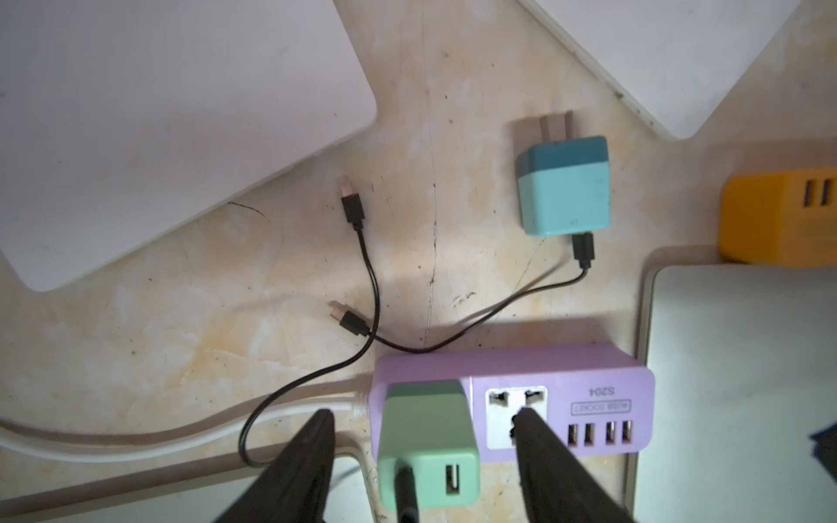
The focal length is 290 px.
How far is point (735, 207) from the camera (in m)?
0.173
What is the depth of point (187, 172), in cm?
15.7
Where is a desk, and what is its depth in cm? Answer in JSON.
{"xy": [203, 317], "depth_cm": 18.1}
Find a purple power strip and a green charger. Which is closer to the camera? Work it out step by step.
Purple power strip: pixel (589, 385), depth ≈ 15.9 cm
Green charger: pixel (426, 443), depth ≈ 11.4 cm
Depths: 11.4 < 15.9
Closer to the camera: green charger
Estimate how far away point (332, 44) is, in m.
0.151
